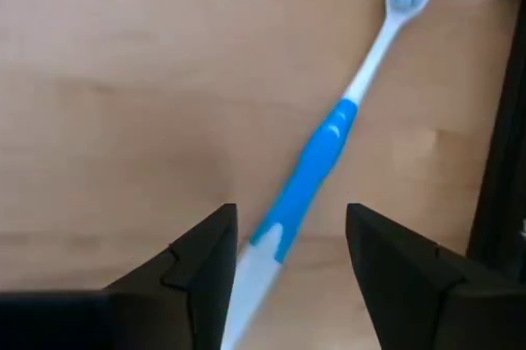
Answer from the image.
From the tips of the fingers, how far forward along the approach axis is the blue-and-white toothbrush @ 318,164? approximately 1.5 cm
